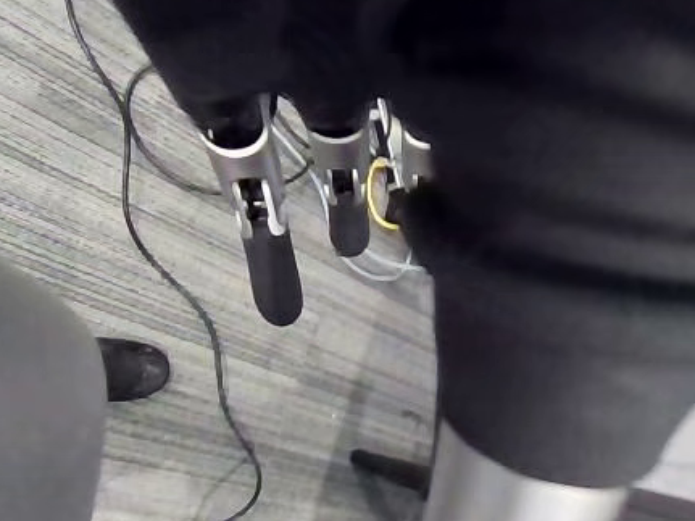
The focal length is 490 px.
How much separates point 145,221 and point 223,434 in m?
0.269

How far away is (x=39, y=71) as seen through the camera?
0.583 metres

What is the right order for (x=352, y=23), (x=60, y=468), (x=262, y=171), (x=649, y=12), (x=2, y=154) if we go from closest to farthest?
(x=649, y=12)
(x=352, y=23)
(x=262, y=171)
(x=60, y=468)
(x=2, y=154)

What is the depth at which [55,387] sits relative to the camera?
0.165m

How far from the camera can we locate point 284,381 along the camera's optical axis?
2.131 ft

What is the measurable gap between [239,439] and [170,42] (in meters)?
0.599

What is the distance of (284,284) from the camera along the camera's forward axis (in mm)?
140

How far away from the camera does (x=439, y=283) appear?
0.064m

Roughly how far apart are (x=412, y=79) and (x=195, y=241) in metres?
0.593

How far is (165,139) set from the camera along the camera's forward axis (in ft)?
2.065

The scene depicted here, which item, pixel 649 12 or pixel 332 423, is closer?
pixel 649 12

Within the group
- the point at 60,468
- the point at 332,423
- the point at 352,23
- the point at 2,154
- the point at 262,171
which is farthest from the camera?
the point at 332,423

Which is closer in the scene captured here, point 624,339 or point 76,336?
point 624,339

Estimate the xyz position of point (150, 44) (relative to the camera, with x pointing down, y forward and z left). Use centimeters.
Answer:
(-3.2, 8.1, 2.9)

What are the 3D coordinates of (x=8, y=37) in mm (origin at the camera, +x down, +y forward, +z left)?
(-229, 576, 350)

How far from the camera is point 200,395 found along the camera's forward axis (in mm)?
599

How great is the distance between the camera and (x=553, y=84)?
50mm

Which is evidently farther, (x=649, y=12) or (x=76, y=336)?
(x=76, y=336)

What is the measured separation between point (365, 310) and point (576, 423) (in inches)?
26.18

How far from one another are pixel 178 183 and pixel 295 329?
23.2cm

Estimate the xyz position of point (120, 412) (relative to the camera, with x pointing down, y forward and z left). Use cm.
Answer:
(16.9, 55.9, 24.8)

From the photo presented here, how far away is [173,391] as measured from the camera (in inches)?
23.11

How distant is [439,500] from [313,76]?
72 mm
